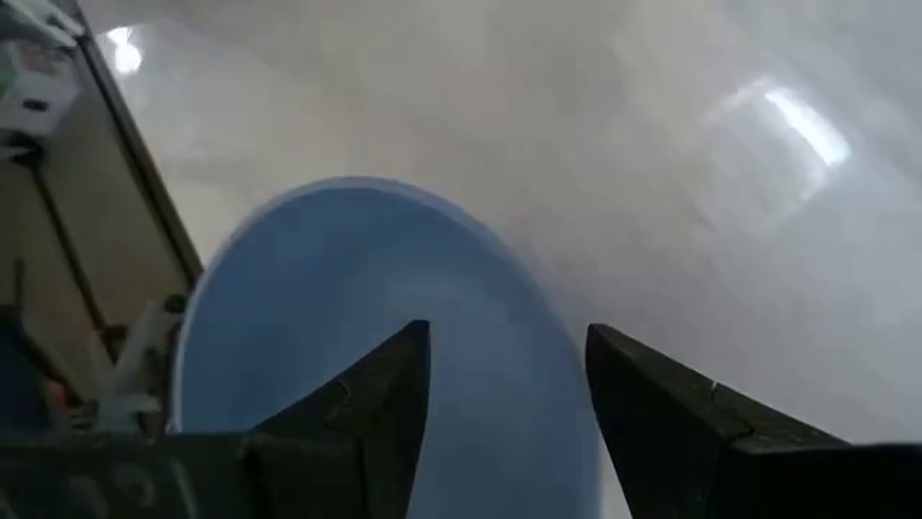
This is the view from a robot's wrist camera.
**Question:** What lateral offset separates the bowl at pixel (x=360, y=317) from the gripper's fingertips?
A: 5.4 cm right
B: 5.4 cm left
**Answer:** B

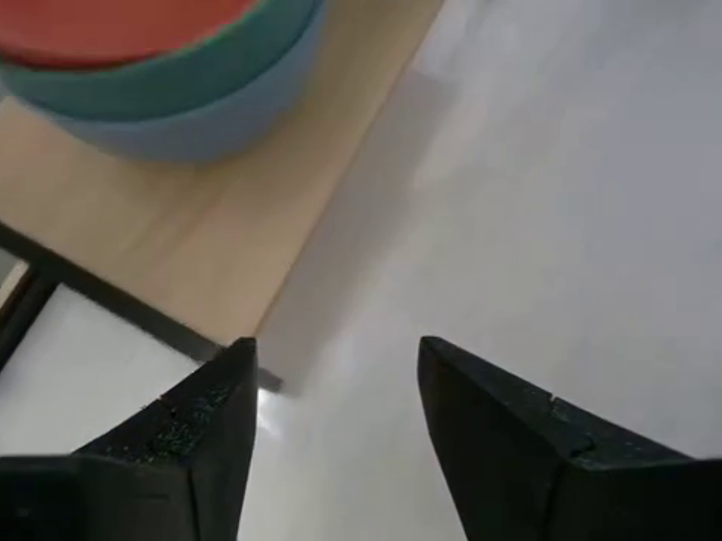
**Question:** What lateral offset separates the dark teal bowl at pixel (x=245, y=54) from the gripper's fingertips?
A: 2.8 cm left
B: 2.8 cm right
**Answer:** A

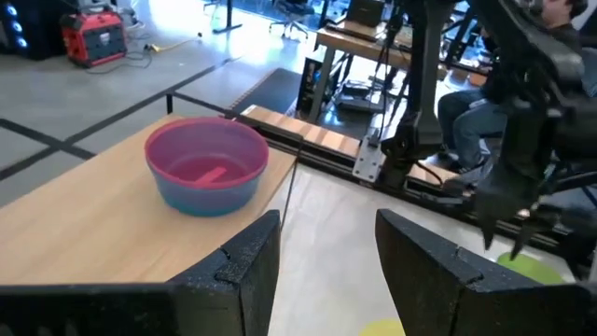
**Question:** What lateral offset separates the magenta bowl at pixel (x=207, y=167) from the gripper's fingertips?
A: 11.7 cm right
B: 11.7 cm left
**Answer:** B

